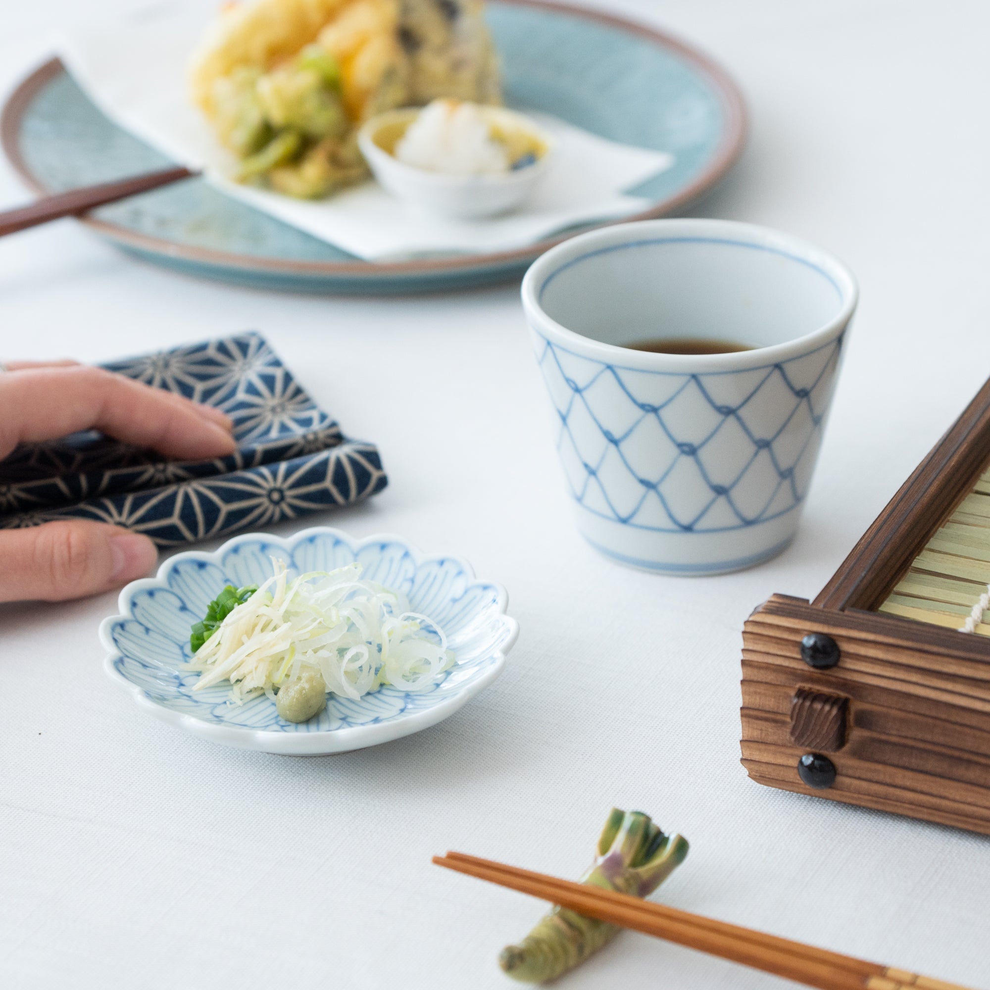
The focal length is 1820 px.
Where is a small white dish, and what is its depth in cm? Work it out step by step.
Position in the image: (343, 719)
Endpoints: (109, 648), (516, 633)
Size in pixels = √((516 - 109)² + (648 - 633)²) = 407 px
Physical size ≈ 9.3 cm
Distance from the camera = focal length · physical size / size in pixels = 1820 · 9.3 / 407 = 41.6 cm
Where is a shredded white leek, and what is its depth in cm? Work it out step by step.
Position in the image: (322, 637)
Endpoints: (196, 651), (443, 635)
Size in pixels = √((443 - 196)² + (651 - 635)²) = 248 px
Physical size ≈ 5.6 cm
Distance from the camera = focal length · physical size / size in pixels = 1820 · 5.6 / 248 = 41.1 cm
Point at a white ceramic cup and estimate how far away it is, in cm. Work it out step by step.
Position in the image: (689, 410)
Endpoints: (683, 220), (692, 573)
Size in pixels = √((692 - 683)² + (573 - 220)²) = 353 px
Physical size ≈ 8.7 cm
Distance from the camera = focal length · physical size / size in pixels = 1820 · 8.7 / 353 = 44.9 cm
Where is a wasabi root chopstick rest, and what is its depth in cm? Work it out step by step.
Position in the image: (610, 869)
Endpoints: (519, 980), (659, 829)
Size in pixels = √((659 - 519)² + (980 - 829)²) = 206 px
Physical size ≈ 4.1 cm
Distance from the camera = focal length · physical size / size in pixels = 1820 · 4.1 / 206 = 36.2 cm
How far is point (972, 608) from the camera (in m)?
0.385
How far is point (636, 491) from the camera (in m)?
0.443
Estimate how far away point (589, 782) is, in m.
0.397
